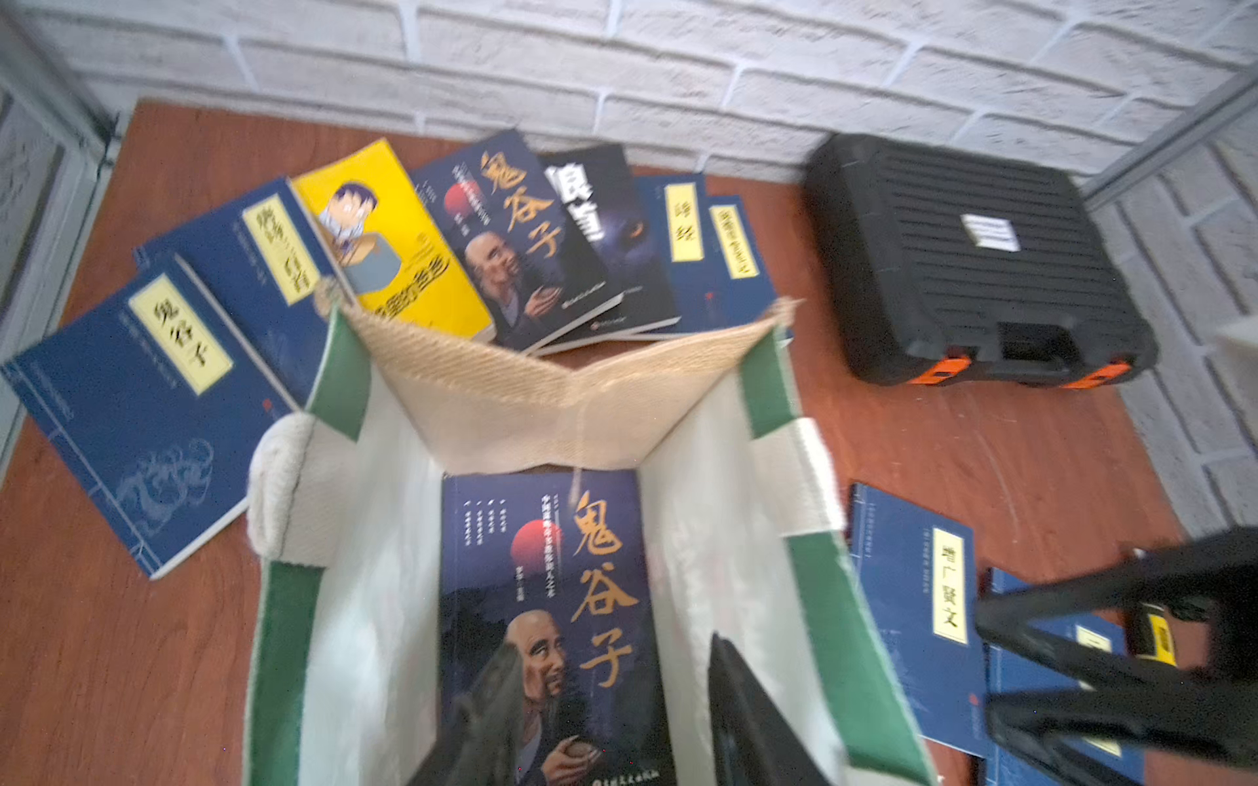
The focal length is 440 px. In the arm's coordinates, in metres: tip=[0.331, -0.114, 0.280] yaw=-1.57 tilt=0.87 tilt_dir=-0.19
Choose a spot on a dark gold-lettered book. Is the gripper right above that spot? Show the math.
Dark gold-lettered book: at (544, 613)
Going straight down, the gripper lands at: (547, 610)
Gap right in the image ≈ -0.002 m
Gap up in the image ≈ -0.002 m
Image right, in the arm's axes = (cos(yaw), sin(yaw)) = (cos(-1.57), sin(-1.57)) = (0.001, -1.000)
Image up, in the arm's axes = (-sin(yaw), cos(yaw)) = (1.000, 0.001)
Move = gap right * image right + gap up * image up = -0.002 * (0.001, -1.000) + (-0.002) * (1.000, 0.001) = (-0.002, 0.002) m
New position = tip + move = (0.331, -0.114) + (-0.002, 0.002) = (0.329, -0.112) m
Distance to move = sqrt((-0.002)^2 + 0.002^2) = 0.003 m
Lined up (within 0.02 m)? 0.003 < 0.02, so yes
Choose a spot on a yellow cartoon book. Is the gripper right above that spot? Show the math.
Yellow cartoon book: at (388, 245)
Going straight down, the gripper lands at: (547, 610)
Gap right in the image ≈ -0.151 m
Gap up in the image ≈ 0.274 m
Image right, in the arm's axes = (cos(yaw), sin(yaw)) = (cos(-1.57), sin(-1.57)) = (0.001, -1.000)
Image up, in the arm's axes = (-sin(yaw), cos(yaw)) = (1.000, 0.001)
Move = gap right * image right + gap up * image up = -0.151 * (0.001, -1.000) + 0.274 * (1.000, 0.001) = (0.274, 0.151) m
New position = tip + move = (0.331, -0.114) + (0.274, 0.151) = (0.605, 0.037) m
Distance to move = sqrt(0.274^2 + 0.151^2) = 0.313 m
Lined up (within 0.02 m)? 0.313 >= 0.02, so no
